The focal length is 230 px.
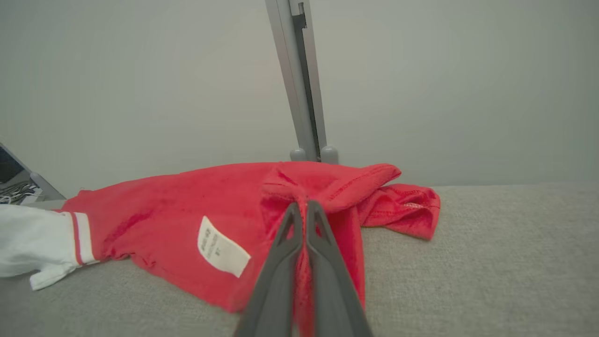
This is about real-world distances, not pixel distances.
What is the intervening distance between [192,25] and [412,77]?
40.7cm

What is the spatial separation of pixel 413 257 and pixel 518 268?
2.53 inches

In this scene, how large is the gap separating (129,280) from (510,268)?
0.946 ft

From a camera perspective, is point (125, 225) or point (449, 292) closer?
point (449, 292)

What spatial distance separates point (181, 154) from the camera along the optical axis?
0.630m

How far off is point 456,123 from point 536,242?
35.2 cm

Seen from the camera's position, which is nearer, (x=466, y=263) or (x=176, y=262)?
(x=466, y=263)

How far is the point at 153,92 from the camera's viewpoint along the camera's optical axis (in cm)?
51.9

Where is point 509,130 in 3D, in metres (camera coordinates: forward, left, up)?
(0.427, -0.402, 0.108)

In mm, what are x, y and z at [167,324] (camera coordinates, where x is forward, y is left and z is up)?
(158, 92, -96)

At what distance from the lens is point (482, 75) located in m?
0.377

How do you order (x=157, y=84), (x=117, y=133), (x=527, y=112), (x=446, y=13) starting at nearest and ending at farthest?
(x=446, y=13), (x=527, y=112), (x=157, y=84), (x=117, y=133)

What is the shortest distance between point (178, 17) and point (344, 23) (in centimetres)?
29.6

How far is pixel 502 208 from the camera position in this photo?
18.8cm

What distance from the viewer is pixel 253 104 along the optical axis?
495 mm

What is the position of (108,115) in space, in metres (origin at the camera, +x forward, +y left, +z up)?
(0.586, 0.494, 0.187)

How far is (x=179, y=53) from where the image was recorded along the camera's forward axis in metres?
0.450

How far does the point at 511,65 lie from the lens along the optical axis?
35.8cm

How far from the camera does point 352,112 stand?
46.7cm

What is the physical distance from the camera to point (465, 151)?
473mm

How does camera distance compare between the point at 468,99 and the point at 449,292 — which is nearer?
the point at 449,292

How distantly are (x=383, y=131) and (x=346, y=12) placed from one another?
225mm

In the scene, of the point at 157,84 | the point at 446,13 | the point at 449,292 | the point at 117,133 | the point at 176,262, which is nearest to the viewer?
the point at 449,292
